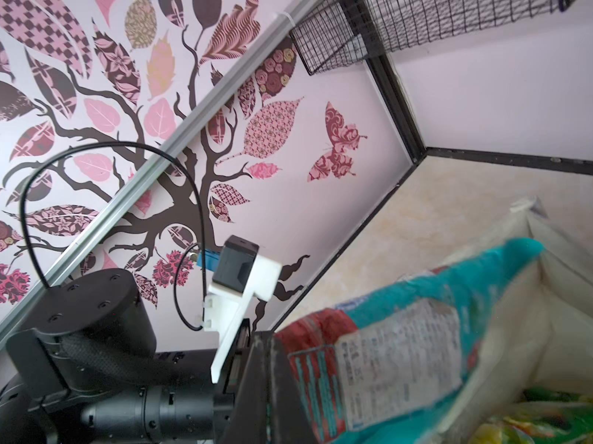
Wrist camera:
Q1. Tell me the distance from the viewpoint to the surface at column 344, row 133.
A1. 62.1 cm from the camera.

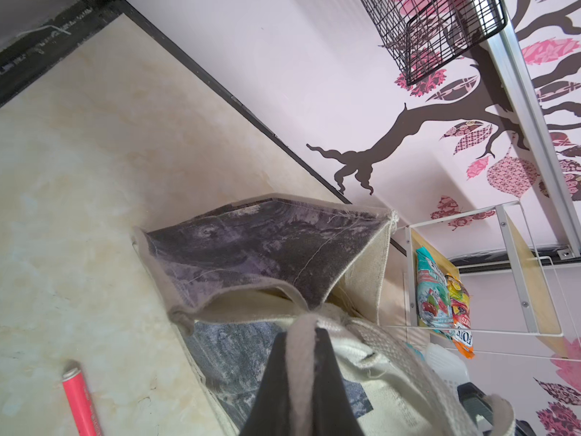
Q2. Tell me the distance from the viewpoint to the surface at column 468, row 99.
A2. 44.2 cm from the camera.

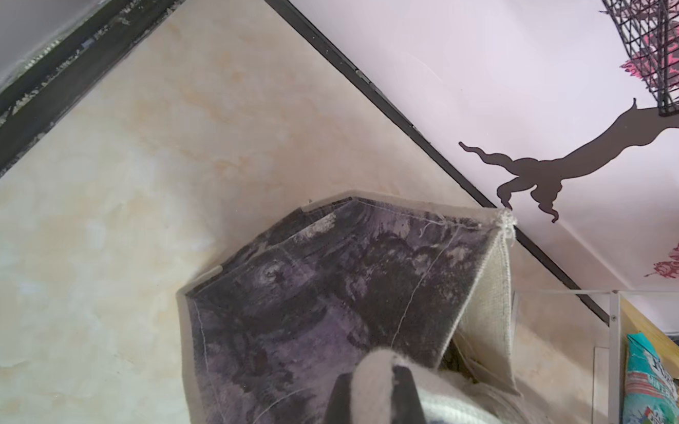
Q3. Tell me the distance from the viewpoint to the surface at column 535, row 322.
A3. 61.7 cm from the camera.

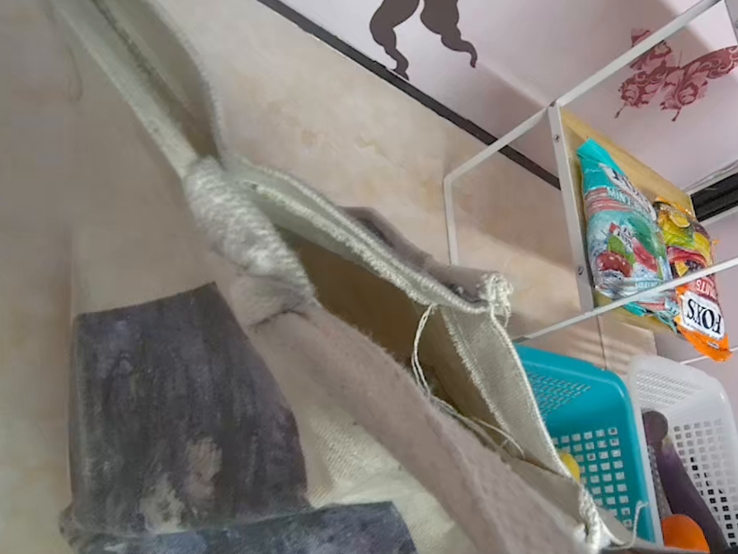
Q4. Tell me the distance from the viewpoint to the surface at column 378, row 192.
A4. 57.2 cm from the camera.

